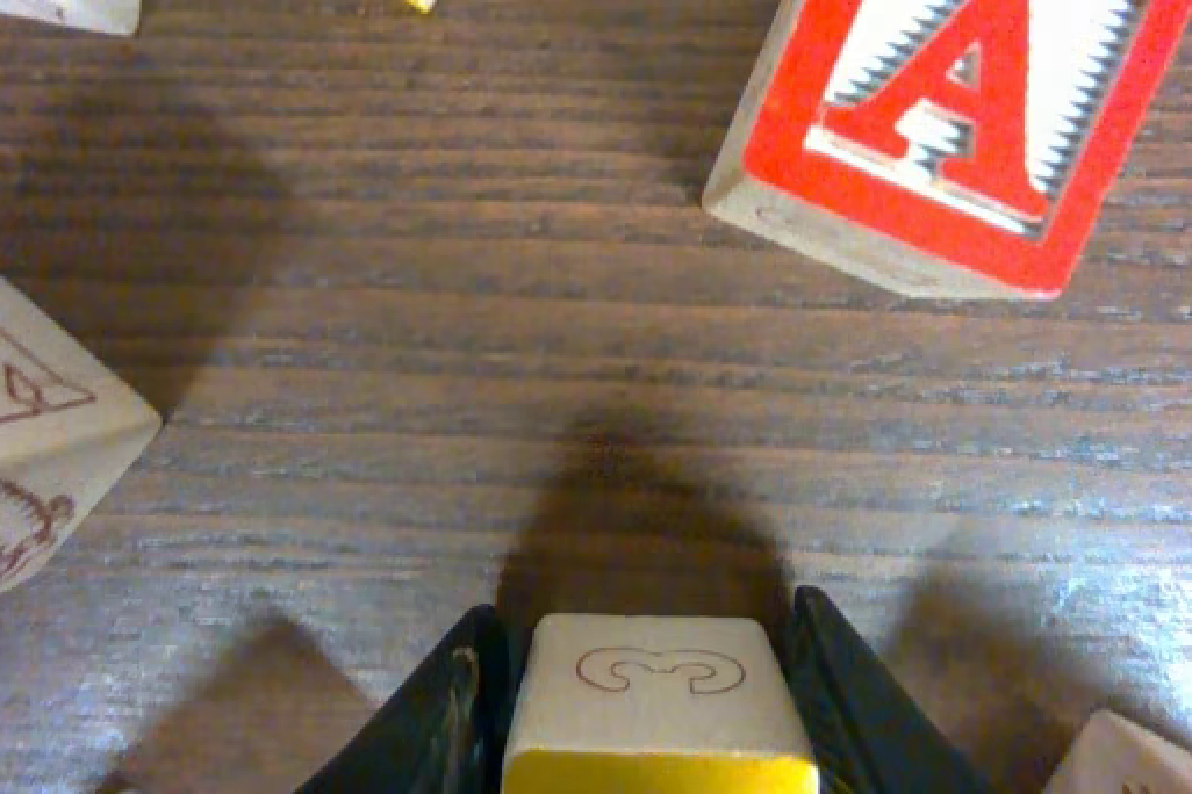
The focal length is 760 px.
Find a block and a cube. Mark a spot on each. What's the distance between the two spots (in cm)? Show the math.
Block: pixel (654, 699), depth: about 7.7 cm
Cube: pixel (1123, 760), depth: about 9.3 cm
Offset in the image plane: about 6.1 cm
Depth offset = 9.3 - 7.7 = 1.6 cm
Straight-line distance = sqrt(offset in the image plane^2 + depth offset^2) = sqrt(6.1^2 + 1.6^2) = 6.3 cm
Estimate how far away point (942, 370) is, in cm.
9.5
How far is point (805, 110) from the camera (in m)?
0.060
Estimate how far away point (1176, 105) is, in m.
0.092
